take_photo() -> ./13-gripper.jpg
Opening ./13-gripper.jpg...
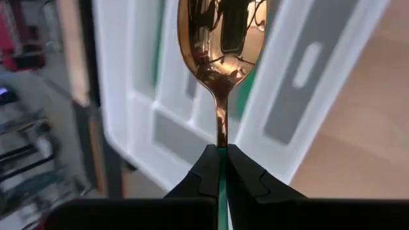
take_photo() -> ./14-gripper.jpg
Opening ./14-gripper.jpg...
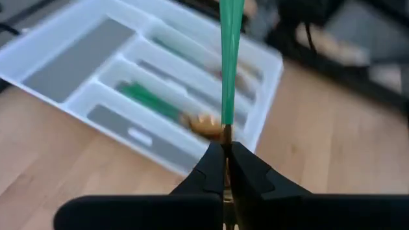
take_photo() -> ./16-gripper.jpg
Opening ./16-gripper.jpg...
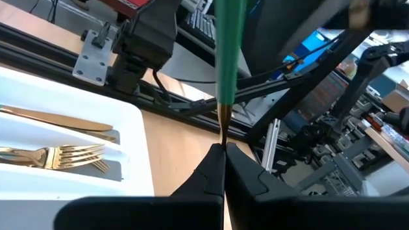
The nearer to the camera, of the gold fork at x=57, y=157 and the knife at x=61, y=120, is the gold fork.
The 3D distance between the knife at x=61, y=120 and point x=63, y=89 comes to 1.6 inches.
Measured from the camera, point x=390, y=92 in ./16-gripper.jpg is 104.2 inches away.
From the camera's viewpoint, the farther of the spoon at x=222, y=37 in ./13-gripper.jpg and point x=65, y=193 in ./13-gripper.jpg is point x=65, y=193 in ./13-gripper.jpg.
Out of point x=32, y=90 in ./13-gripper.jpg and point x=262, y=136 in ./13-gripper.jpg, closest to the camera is point x=262, y=136 in ./13-gripper.jpg.
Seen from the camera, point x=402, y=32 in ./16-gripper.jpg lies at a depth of 5.2 inches.
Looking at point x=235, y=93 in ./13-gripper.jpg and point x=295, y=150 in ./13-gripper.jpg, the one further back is point x=235, y=93 in ./13-gripper.jpg.
